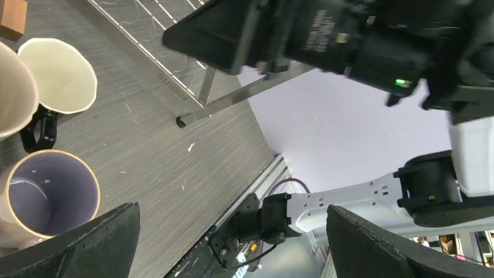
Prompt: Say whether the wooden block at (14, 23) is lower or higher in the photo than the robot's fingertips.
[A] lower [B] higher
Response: B

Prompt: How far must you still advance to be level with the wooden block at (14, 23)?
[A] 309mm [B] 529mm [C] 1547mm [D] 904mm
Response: A

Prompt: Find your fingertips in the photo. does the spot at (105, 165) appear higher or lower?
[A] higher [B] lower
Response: A

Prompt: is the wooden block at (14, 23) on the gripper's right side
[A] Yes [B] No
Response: B

